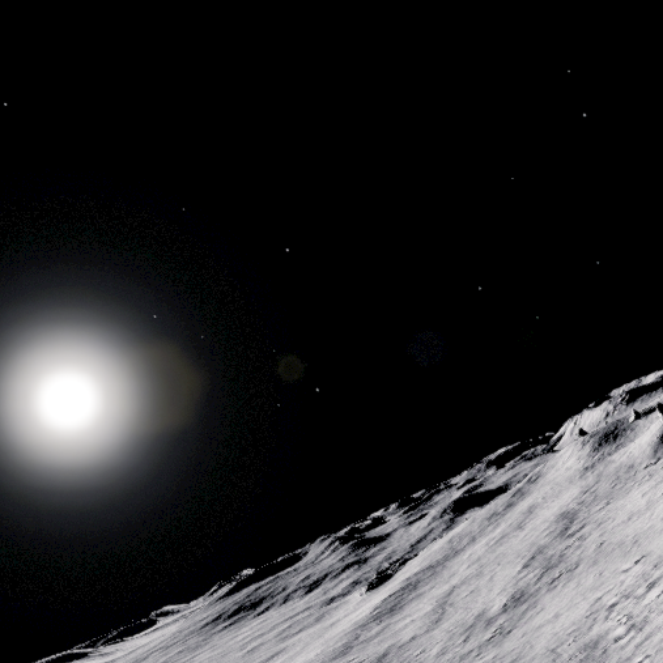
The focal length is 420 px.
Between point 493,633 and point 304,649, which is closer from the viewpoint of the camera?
point 493,633

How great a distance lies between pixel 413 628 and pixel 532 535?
21422 mm

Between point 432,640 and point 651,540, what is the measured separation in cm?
2244

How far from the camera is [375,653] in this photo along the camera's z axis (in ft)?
145

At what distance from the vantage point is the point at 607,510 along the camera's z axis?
4541cm

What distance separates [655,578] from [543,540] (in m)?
26.4

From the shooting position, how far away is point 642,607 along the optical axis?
23.3 m

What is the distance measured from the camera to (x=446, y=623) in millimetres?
41674

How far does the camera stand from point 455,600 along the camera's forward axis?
47926mm

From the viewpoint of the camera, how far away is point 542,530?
180ft

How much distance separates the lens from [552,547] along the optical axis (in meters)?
44.6

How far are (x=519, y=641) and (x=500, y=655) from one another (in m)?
1.86

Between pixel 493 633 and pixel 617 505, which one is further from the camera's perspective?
pixel 617 505

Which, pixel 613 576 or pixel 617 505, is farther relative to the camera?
pixel 617 505

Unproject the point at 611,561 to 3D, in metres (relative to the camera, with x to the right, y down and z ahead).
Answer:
(23.05, 19.03, 32.00)

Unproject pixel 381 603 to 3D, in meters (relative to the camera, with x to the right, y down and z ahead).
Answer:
(8.97, 48.28, 70.05)

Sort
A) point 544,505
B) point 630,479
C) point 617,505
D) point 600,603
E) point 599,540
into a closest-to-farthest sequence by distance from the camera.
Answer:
point 600,603 → point 599,540 → point 617,505 → point 630,479 → point 544,505

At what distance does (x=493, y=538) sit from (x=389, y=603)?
22269mm

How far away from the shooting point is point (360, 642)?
51927 mm

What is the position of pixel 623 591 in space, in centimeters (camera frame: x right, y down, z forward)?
(2010, 1799, 2660)

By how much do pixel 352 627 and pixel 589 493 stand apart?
42148 millimetres

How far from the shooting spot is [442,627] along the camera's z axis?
41.2 metres

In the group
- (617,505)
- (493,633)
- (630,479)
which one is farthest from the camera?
(630,479)
